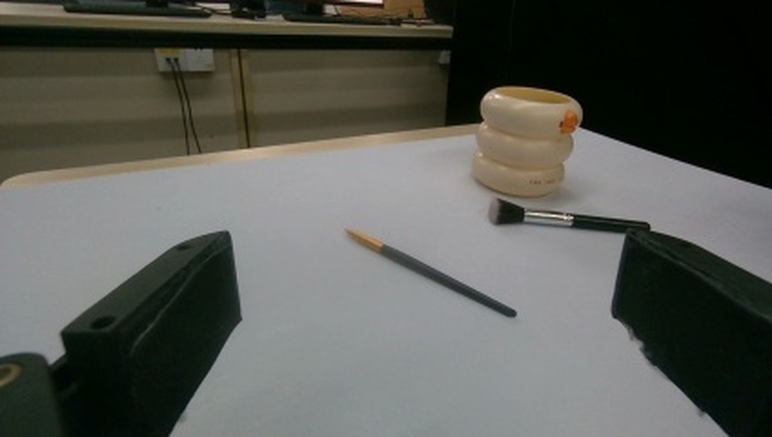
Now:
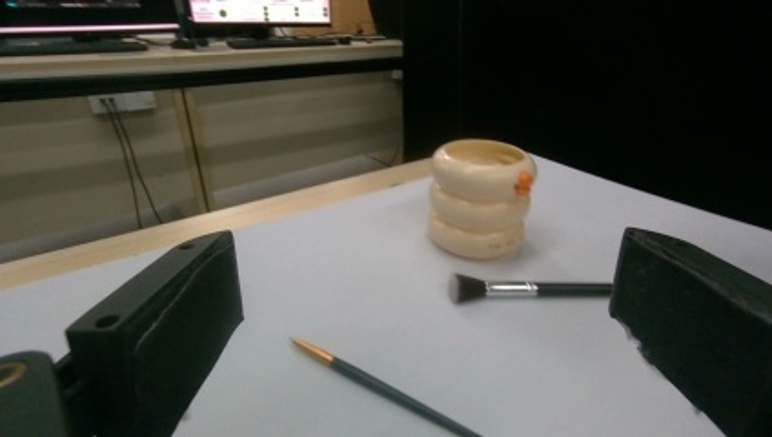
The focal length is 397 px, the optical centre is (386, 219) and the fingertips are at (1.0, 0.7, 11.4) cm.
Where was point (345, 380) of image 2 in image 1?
[392, 264]
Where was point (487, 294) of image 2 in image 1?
[525, 219]
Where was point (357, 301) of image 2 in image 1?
[404, 213]
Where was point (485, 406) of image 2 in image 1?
[517, 295]
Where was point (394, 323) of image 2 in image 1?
[437, 231]
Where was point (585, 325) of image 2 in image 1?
[615, 251]
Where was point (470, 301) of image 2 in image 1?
[508, 224]
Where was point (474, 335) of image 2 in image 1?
[510, 248]
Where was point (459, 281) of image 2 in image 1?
[500, 203]
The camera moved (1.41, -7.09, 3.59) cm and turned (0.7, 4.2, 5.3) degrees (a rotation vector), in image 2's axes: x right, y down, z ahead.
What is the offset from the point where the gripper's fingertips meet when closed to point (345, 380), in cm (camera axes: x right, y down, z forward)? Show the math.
In image 1: (392, 264)
Lens distortion: small
Corrected for the turn = (392, 264) rotated by (-0.7, -4.2, -5.3) degrees = (367, 270)
Disparity in y = 270 − 380 = -110 px
Pixels from centre = 270 − 219 = 51 px
Depth = (focal length × move down − pixels from centre × move ahead) / disparity = (397 × (-7.09) − 51 × 3.59) / (-110) = (-2814.73 − 183.09) / (-110) = -2997.82 / (-110) = 27.3 cm
Right of the camera = (x − centre x) × depth / focal length = (345 − 386) × 27.3 / 397 = -2.8 cm
Down from the camera = (y − centre y) × depth / focal length = (380 − 219) × 27.3 / 397 = 11.1 cm
Offset = (right, down, depth) − fingertips = (-2.8, 11.1, 27.3) − (1.0, 0.7, 11.4) = (-3.8, 10.4, 15.9) cm
Between the fingers? no
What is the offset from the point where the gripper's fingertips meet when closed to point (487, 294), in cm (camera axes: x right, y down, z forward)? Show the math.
In image 1: (525, 219)
Lens distortion: small
Corrected for the turn = (525, 219) rotated by (-0.7, -4.2, -5.3) degrees = (493, 213)
Disparity in y = 213 − 294 = -81 px
Pixels from centre = 213 − 219 = -6 px
Depth = (focal length × move down − pixels from centre × move ahead) / disparity = (397 × (-7.09) − (-6) × 3.59) / (-81) = (-2814.73 − (-21.54)) / (-81) = -2793.19 / (-81) = 34.5 cm
Right of the camera = (x − centre x) × depth / focal length = (487 − 386) × 34.5 / 397 = 8.8 cm
Down from the camera = (y − centre y) × depth / focal length = (294 − 219) × 34.5 / 397 = 6.5 cm
Offset = (right, down, depth) − fingertips = (8.8, 6.5, 34.5) − (1.0, 0.7, 11.4) = (7.8, 5.8, 23.1) cm
Between the fingers? no
